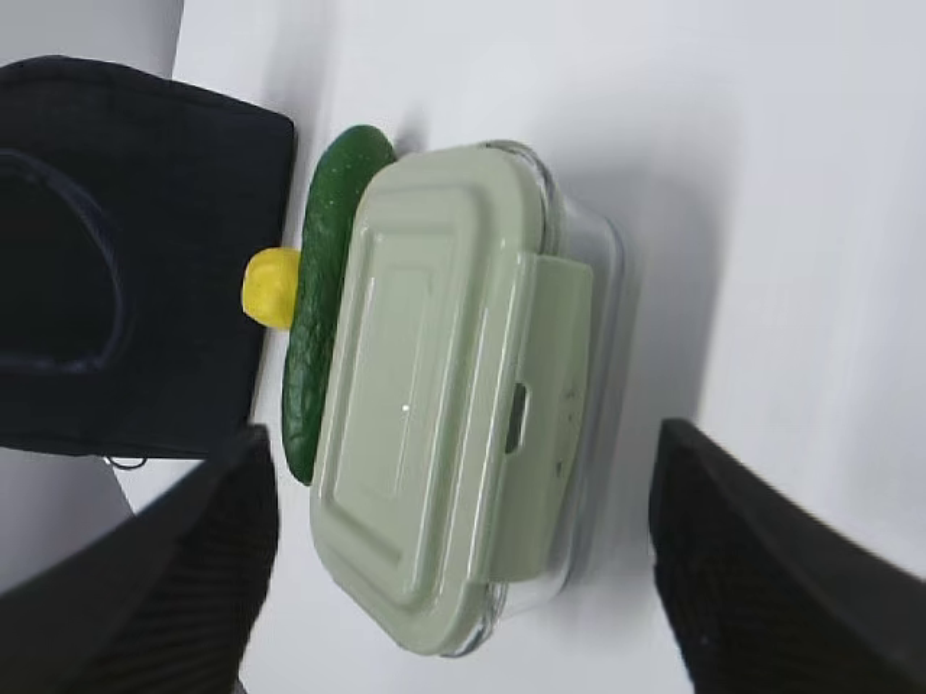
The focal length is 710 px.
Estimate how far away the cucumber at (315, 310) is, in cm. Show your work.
Real size: about 15.5 cm
Endpoints: (283, 436), (364, 126)
Size in pixels = sqrt((364 - 283)^2 + (436 - 126)^2) = 320 px
Distance = focal length * real size / size in pixels = 710 * 15.5 / 320 = 34.4 cm
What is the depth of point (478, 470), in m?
0.188
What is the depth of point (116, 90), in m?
0.393
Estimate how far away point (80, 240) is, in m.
0.406
